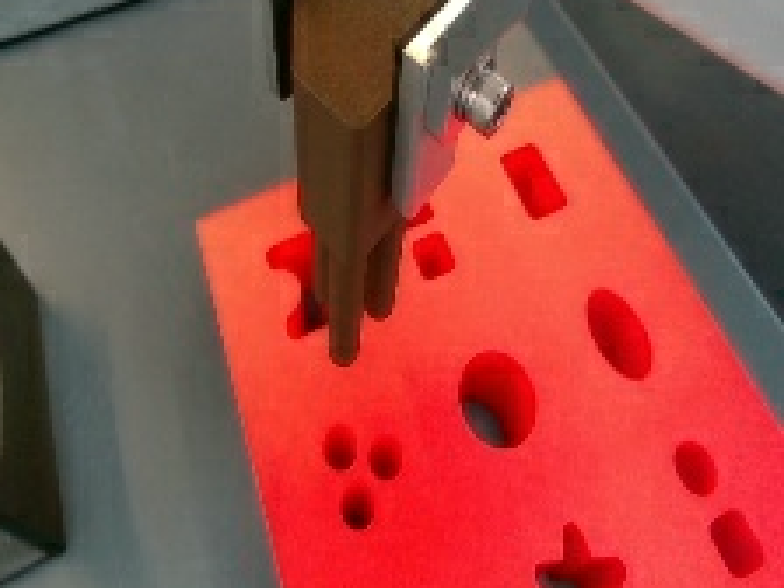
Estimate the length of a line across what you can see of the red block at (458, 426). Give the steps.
Real size ≈ 23.1 cm
Edge pixels: (255, 475), (735, 360)
Apparent size = sqrt((735 - 255)^2 + (475 - 360)^2) = 494 px
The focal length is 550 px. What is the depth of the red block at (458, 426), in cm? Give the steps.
Depth = focal length * real size / apparent size = 550 * 23.1 / 494 = 25.7 cm
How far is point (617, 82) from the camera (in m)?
0.400
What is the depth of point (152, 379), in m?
0.307
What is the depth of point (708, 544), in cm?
22.7
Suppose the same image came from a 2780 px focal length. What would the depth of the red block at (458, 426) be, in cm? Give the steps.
Depth = focal length * real size / apparent size = 2780 * 23.1 / 494 = 130.0 cm
